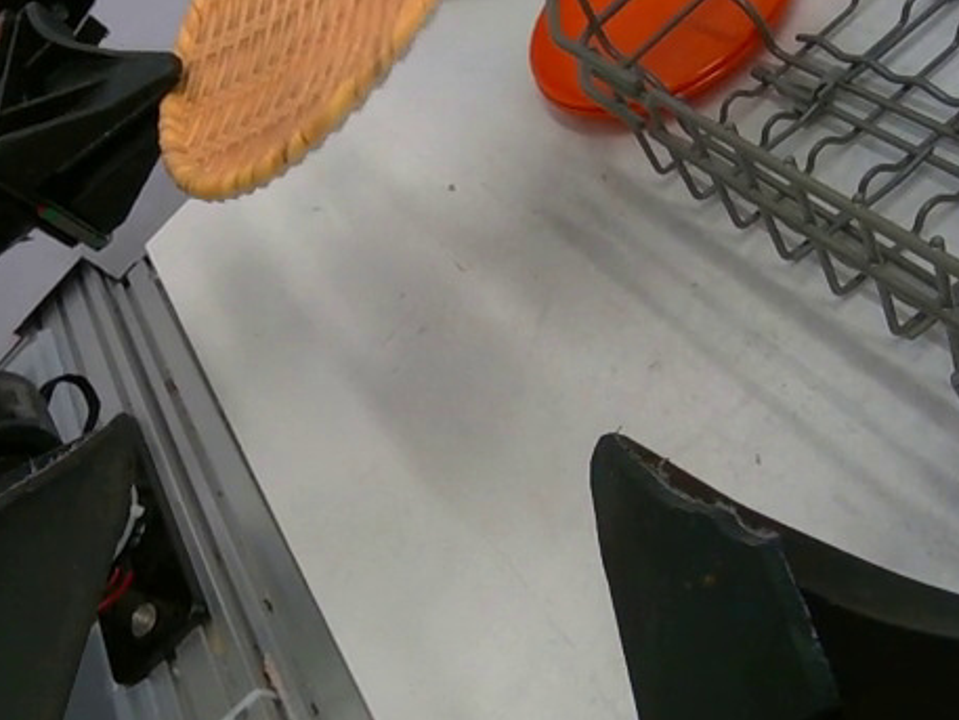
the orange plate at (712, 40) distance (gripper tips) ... 0.37 meters.
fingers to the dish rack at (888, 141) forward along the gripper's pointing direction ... 0.22 meters.
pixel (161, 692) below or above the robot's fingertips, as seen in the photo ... Below.
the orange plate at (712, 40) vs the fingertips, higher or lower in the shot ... Higher.
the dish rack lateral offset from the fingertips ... Right by 0.22 meters.
